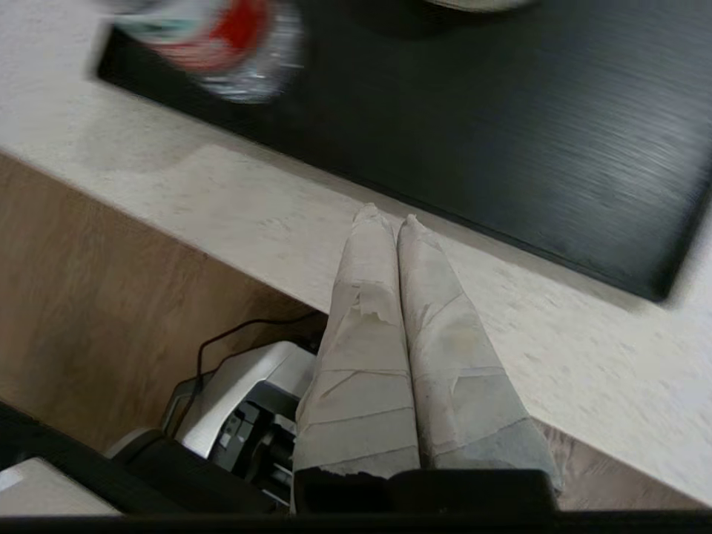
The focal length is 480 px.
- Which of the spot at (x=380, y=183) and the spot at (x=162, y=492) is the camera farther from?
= spot at (x=162, y=492)
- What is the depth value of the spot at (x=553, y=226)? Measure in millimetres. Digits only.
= 253
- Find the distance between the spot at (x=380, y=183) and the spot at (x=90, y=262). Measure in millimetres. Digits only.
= 1248
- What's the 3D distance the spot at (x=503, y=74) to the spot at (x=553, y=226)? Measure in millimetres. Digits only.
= 86
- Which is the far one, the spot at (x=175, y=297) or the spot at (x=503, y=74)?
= spot at (x=175, y=297)
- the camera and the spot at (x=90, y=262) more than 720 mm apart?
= Yes
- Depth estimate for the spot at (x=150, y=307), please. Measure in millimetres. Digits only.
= 1244
